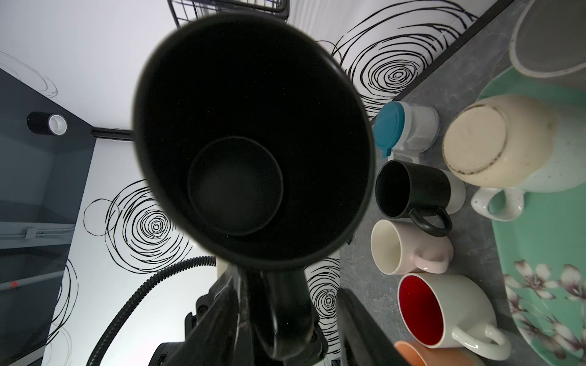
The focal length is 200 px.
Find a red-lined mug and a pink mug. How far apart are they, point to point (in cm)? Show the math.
Red-lined mug: at (444, 307), depth ≈ 24.7 cm
Pink mug: at (406, 247), depth ≈ 29.6 cm
Difference across the image ≈ 5.6 cm
Depth difference = 29.6 - 24.7 = 4.9 cm
Distance = sqrt(difference across the image^2 + depth difference^2) = sqrt(5.6^2 + 4.9^2) = 7.4 cm
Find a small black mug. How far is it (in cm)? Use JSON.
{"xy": [412, 190], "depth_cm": 28.4}
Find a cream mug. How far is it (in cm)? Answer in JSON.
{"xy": [494, 142], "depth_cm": 19.0}
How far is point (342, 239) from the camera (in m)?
0.068
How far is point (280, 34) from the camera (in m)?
0.075
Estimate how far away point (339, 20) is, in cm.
36.5
